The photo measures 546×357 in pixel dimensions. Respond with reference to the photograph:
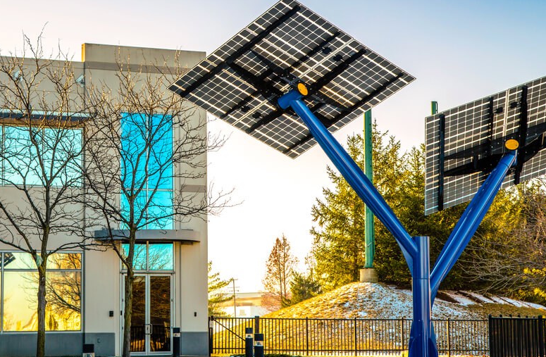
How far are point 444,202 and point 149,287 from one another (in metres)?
12.1

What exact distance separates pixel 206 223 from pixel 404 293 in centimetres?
1626

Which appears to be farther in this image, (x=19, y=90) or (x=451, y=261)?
(x=19, y=90)

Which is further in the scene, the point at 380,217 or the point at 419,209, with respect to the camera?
the point at 419,209

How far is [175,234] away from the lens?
23.5 m

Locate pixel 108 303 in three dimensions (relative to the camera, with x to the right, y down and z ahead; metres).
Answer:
(-5.56, 4.25, 23.94)

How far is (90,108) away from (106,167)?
2164mm

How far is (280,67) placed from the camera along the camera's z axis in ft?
50.3

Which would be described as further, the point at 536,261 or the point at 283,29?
the point at 536,261

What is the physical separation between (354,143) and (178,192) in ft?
90.0

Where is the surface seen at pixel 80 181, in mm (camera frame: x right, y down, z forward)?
(-6571, 95, 24119)

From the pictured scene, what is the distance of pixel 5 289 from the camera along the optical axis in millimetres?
23188

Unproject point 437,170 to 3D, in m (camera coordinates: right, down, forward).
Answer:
(3.75, -0.18, 16.04)

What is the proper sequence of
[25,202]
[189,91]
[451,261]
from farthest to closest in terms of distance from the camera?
1. [25,202]
2. [189,91]
3. [451,261]

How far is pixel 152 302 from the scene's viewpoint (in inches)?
964

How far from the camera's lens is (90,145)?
73.9ft

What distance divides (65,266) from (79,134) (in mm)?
4564

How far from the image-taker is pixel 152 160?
994 inches

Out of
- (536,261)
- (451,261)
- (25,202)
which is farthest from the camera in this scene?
(25,202)

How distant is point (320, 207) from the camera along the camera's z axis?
4955cm

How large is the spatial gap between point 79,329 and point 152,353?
2.56m

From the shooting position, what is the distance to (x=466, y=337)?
30.7 m

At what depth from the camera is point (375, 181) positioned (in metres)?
48.6
